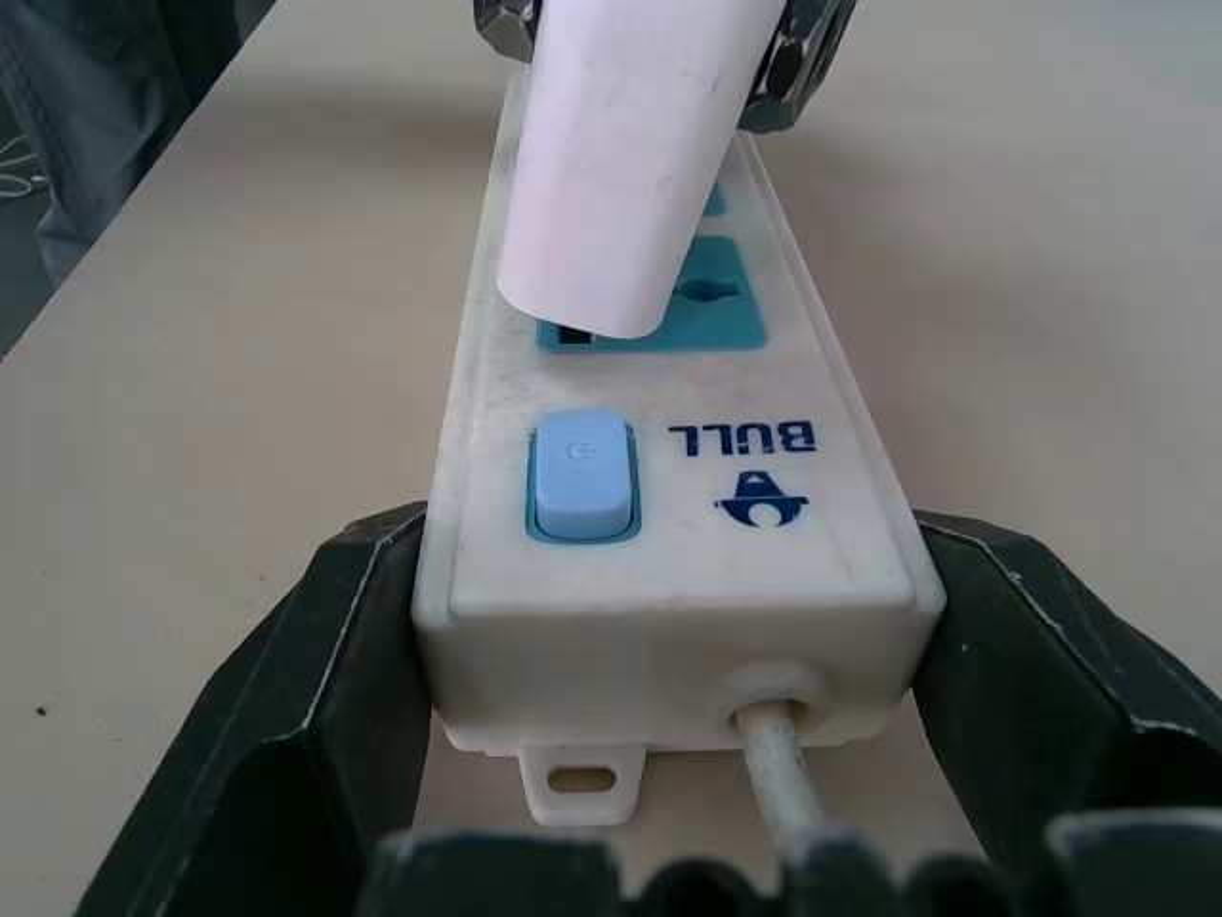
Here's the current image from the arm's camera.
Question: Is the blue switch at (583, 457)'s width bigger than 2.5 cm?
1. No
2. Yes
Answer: 1

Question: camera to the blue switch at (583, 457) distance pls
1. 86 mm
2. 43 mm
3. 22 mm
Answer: 1

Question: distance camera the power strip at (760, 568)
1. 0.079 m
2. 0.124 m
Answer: 1

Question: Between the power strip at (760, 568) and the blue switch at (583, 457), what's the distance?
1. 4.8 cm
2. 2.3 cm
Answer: 2

